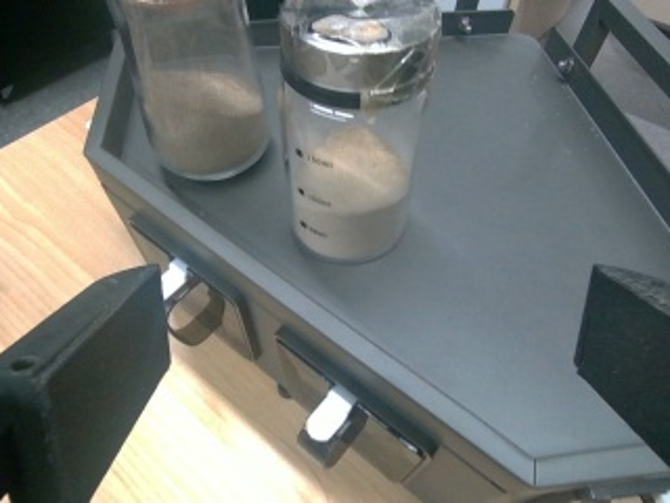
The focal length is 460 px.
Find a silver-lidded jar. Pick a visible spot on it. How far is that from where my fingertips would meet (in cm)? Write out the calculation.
Where the fingertips would meet: at (368, 278), depth ≈ 11.2 cm
Silver-lidded jar: at (359, 45), depth ≈ 13.1 cm
Forward = object depth - fingertip depth = 13.1 - 11.2 = 1.9 cm
Right of the fingertips ≈ -0.1 cm
Down from the fingertips ≈ -6.6 cm
Straight-line distance = √(forward² + right² + down²) = √(1.9² + (-0.1)² + (-6.6)²) = 6.9 cm
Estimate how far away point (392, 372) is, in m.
0.159
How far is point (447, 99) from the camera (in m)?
0.280
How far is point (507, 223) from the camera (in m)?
0.222
